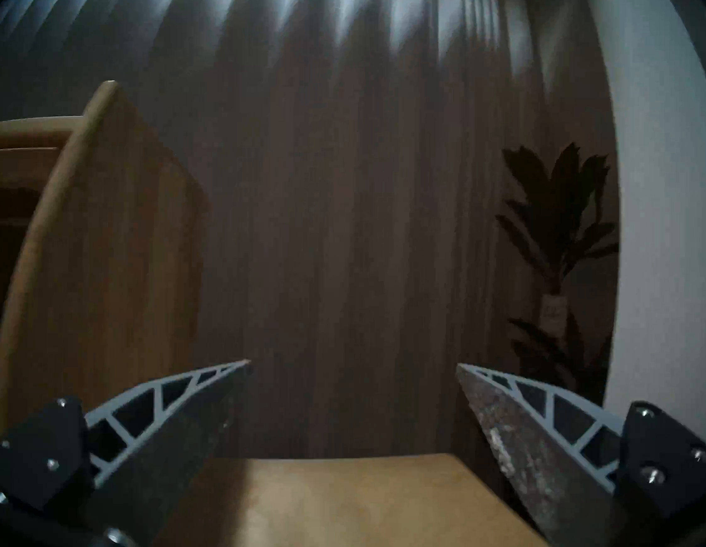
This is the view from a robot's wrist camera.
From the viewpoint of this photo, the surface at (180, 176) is 28.1 centimeters away.
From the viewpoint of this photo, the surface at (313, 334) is 97.8 centimeters away.
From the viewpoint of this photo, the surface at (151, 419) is 7.3 centimeters away.
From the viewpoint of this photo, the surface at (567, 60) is 119.9 centimeters away.
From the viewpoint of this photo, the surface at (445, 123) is 111.5 centimeters away.
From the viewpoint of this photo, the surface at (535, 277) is 120.4 centimeters away.
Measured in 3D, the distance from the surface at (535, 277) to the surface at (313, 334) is 93.0 centimeters.
